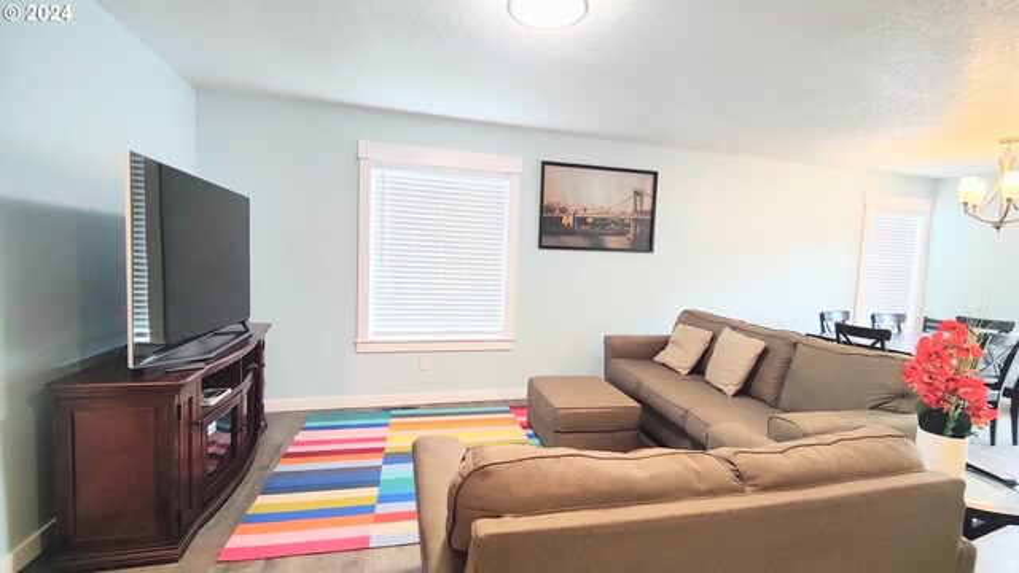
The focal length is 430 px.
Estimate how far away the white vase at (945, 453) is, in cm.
151.1
